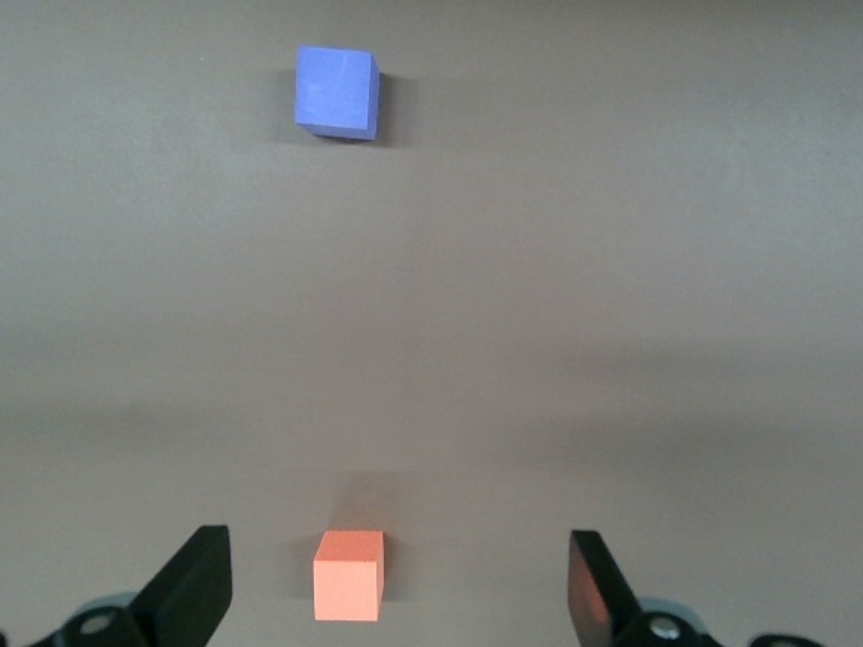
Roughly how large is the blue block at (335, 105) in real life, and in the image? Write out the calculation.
True size ≈ 6.8 cm
Edge pixels: (334, 136), (339, 50)
Size in the image = sqrt((339 - 334)^2 + (136 - 50)^2) = 86 px
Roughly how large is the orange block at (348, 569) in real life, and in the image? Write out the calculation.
True size ≈ 8.3 cm
Edge pixels: (348, 531), (348, 620)
Size in the image = 620 - 531 = 89 px
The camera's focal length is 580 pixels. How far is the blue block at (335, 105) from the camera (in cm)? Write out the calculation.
Depth = focal length * true size / size in the image = 580 * 6.8 / 86 = 45.9 cm
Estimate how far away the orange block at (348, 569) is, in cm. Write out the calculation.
Depth = focal length * true size / size in the image = 580 * 8.3 / 89 = 54.1 cm
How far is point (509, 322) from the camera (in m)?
0.562
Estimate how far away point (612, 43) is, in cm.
51.9
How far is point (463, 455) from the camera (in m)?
0.586
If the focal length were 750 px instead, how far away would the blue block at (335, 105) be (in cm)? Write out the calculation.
Depth = focal length * true size / size in the image = 750 * 6.8 / 86 = 59.3 cm
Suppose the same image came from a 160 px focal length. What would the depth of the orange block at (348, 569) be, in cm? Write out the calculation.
Depth = focal length * true size / size in the image = 160 * 8.3 / 89 = 14.9 cm
